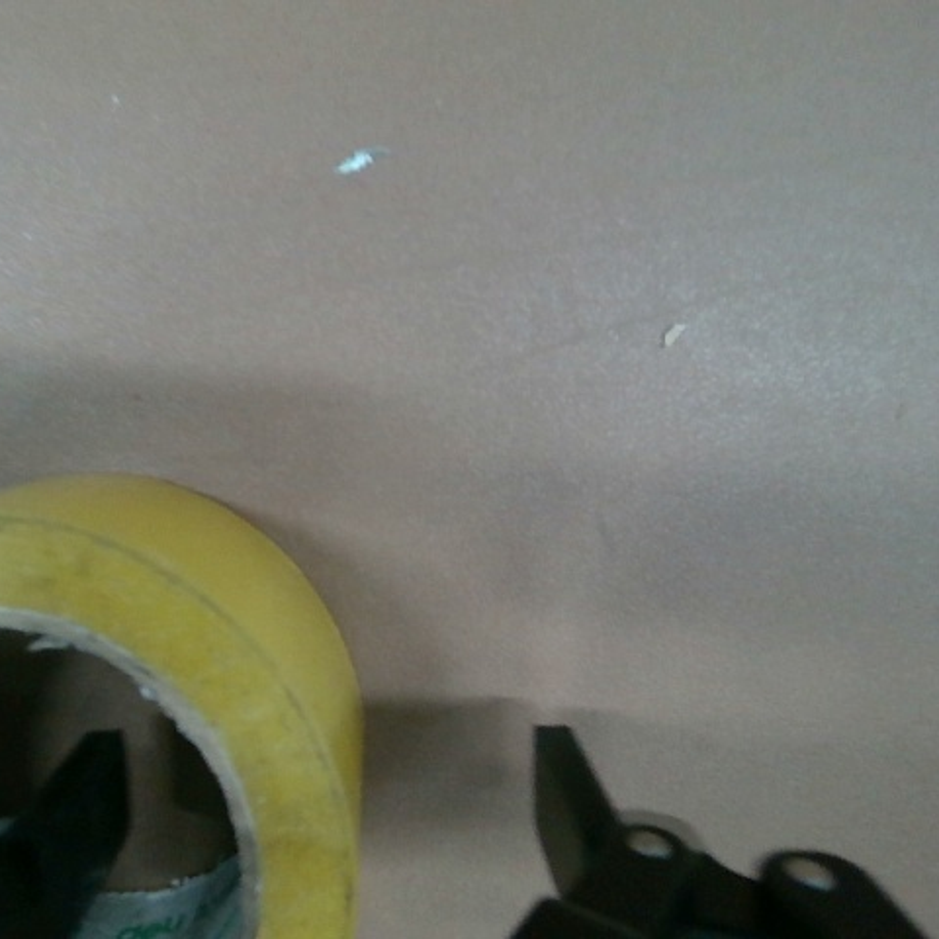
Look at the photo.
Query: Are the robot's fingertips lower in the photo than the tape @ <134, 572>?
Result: yes
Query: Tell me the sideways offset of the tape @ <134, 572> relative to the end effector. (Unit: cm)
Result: left 2.4 centimeters
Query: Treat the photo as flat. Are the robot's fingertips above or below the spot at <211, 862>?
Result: above
